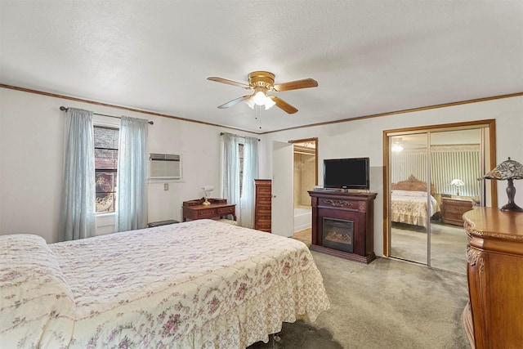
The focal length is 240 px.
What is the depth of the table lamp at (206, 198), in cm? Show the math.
Opposite edges: (207, 185), (207, 205)
Real size: about 37.8 cm
Apparent size = 205 - 185 = 20 px
Distance from the camera = focal length * real size / apparent size = 240 * 37.8 / 20 = 453.6 cm
